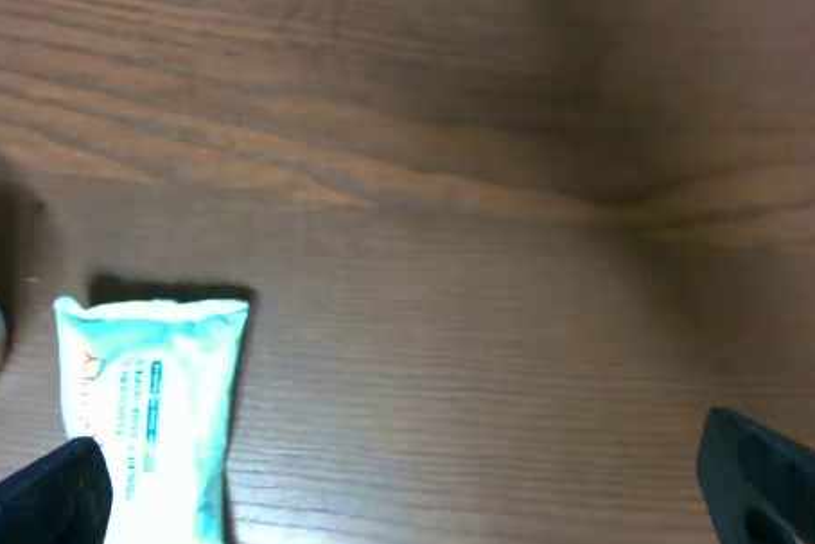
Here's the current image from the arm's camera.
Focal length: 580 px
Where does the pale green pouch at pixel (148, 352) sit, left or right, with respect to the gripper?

Should be left.

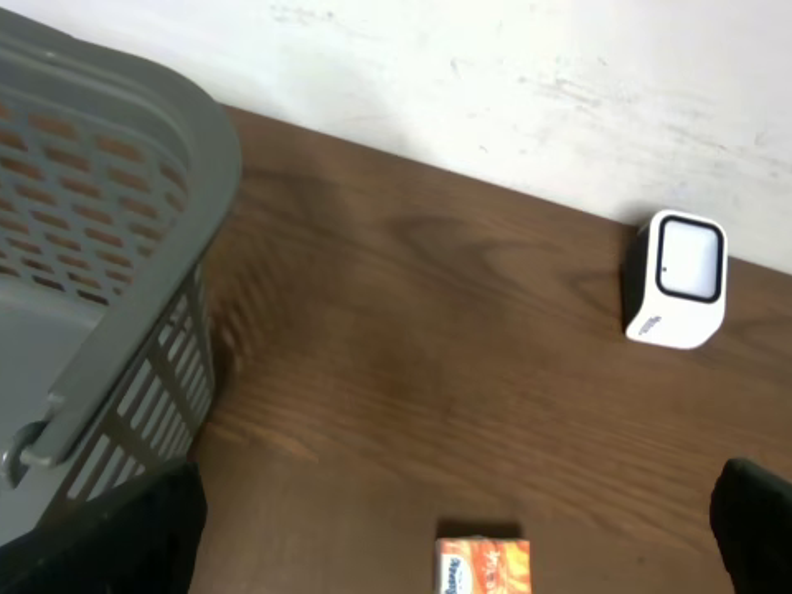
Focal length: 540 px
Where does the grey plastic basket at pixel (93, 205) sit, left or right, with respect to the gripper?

Should be left.

